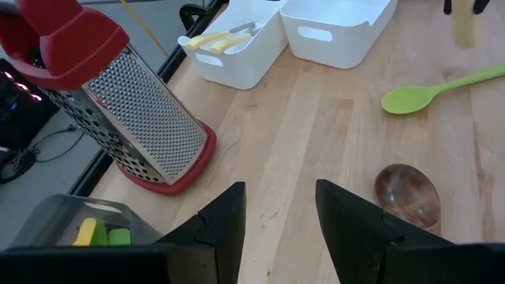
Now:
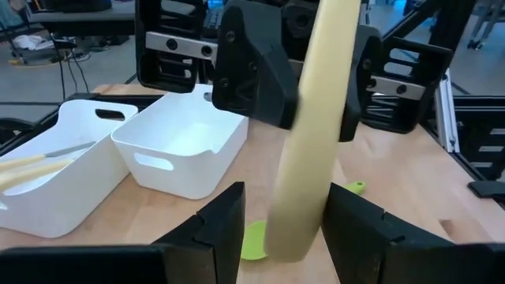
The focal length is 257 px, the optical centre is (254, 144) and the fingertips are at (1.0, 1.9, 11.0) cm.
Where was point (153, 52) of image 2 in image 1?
out of view
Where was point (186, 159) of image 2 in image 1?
[347, 30]
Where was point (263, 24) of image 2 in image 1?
out of view
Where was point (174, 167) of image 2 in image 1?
[333, 38]
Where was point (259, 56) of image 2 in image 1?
out of view
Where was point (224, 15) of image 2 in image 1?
out of view
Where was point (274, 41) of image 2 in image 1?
out of view
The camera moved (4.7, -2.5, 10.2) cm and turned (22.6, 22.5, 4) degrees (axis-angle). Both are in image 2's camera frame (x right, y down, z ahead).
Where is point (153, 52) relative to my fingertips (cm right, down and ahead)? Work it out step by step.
Match in image 1: out of view, so can't triangulate
Estimated depth ≈ 15.2 cm
Right of the camera = (x - centre x) · depth / focal length = (153 - 254) · 15.2 / 257 = -6.0 cm
Down from the camera = (y - centre y) · depth / focal length = (52 - 144) · 15.2 / 257 = -5.4 cm
From the fingertips = (right, down, depth) - fingertips = (-6.0, -5.4, 15.2) - (1.0, 1.9, 11.0) = (-7.0, -7.3, 4.2) cm
Between the fingers? no
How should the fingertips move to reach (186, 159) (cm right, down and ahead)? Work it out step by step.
Match in image 1: (347, 30)
Lens distortion: small
Corrected for the turn = (347, 30) rotated by (-22.6, -22.5, -4) degrees = (234, 140)
Shift in x = 234 - 186 = 48 px
Pixels from centre = 234 - 254 = -20 px
Depth = (focal length · move right - pixels from centre · move ahead) / shift = (257 · 4.7 - (-20) · 10.2) / 48 = (1207.9 - (-204)) / 48 = 1411.9 / 48 = 29.4 cm
Right of the camera = (x - centre x) · depth / focal length = (186 - 254) · 29.4 / 257 = -7.8 cm
Down from the camera = (y - centre y) · depth / focal length = (159 - 144) · 29.4 / 257 = 1.7 cm
From the fingertips = (right, down, depth) - fingertips = (-7.8, 1.7, 29.4) - (1.0, 1.9, 11.0) = (-8.8, -0.2, 18.4) cm
Between the fingers? no
